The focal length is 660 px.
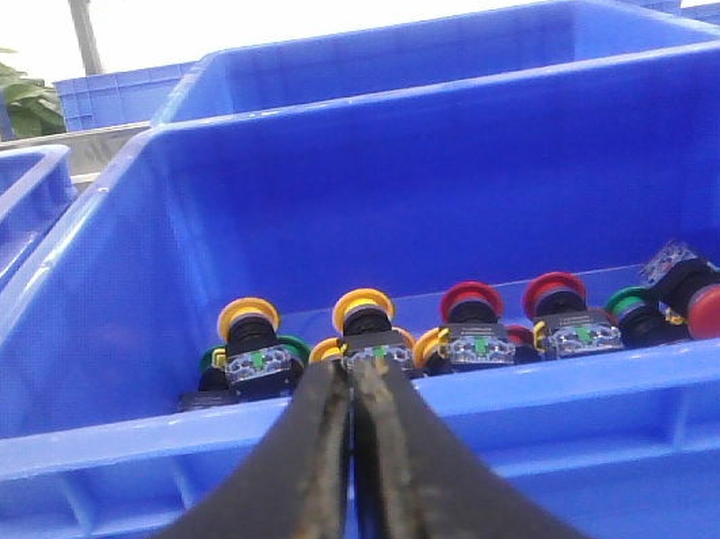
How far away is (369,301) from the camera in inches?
16.14

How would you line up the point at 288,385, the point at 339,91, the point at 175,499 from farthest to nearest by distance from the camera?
the point at 339,91
the point at 288,385
the point at 175,499

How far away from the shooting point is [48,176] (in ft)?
1.328

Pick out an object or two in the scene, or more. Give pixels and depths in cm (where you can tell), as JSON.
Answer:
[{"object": "yellow button", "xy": [248, 320], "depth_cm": 40.5}, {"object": "button bin", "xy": [118, 424]}, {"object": "red button", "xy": [471, 302], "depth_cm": 40.0}]

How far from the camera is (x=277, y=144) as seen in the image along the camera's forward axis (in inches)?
17.73

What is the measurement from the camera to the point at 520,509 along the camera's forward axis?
0.073 meters

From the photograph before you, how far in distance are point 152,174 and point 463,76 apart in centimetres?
44.7

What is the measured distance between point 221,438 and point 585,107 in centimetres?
37.2

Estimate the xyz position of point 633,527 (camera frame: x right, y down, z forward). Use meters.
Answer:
(0.082, 0.077, 0.205)

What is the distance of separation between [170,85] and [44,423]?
4.292 feet

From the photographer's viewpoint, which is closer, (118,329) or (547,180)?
(118,329)

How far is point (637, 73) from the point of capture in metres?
0.445

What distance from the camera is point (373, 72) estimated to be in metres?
0.754

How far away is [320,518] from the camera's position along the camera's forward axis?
0.076 meters

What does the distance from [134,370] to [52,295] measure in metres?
0.086

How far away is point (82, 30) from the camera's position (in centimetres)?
181.7

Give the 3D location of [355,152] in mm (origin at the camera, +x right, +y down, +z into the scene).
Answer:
(-3, -81, 456)
